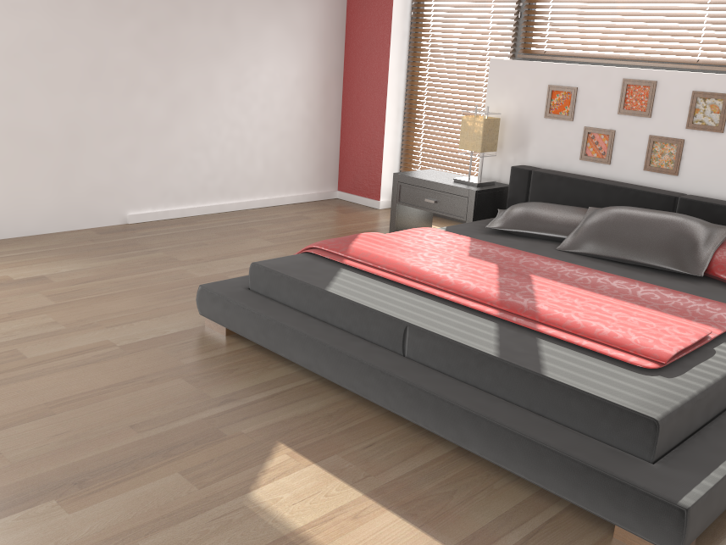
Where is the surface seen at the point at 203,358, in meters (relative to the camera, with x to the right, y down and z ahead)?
(-0.63, 0.34, 2.99)

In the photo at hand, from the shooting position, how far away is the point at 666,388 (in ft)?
7.27

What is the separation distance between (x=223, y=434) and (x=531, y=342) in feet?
3.49

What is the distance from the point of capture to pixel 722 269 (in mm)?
3336

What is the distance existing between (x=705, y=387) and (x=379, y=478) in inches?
39.9

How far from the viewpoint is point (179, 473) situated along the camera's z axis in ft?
7.19

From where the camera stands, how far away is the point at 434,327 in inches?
102

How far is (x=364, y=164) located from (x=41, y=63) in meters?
2.52

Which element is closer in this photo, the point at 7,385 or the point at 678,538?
the point at 678,538

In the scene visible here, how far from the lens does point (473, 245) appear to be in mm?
3621

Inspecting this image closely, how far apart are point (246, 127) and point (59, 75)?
1.40m

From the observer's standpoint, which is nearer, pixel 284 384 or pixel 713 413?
pixel 713 413

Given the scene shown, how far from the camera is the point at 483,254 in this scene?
11.4 feet

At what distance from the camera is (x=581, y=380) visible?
2.23 metres

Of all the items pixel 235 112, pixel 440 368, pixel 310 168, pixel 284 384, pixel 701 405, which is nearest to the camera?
pixel 701 405

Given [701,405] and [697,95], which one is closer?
[701,405]

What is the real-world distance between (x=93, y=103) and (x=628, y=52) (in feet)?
10.8

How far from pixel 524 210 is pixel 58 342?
7.90 feet

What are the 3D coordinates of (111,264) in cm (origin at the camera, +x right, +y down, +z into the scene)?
(-138, -5, 414)

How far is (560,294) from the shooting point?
113 inches

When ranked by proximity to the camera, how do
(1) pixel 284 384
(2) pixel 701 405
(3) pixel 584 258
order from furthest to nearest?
(3) pixel 584 258 → (1) pixel 284 384 → (2) pixel 701 405

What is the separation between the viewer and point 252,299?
3139 millimetres

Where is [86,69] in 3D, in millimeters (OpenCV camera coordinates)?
(-1678, -1230, 4607)
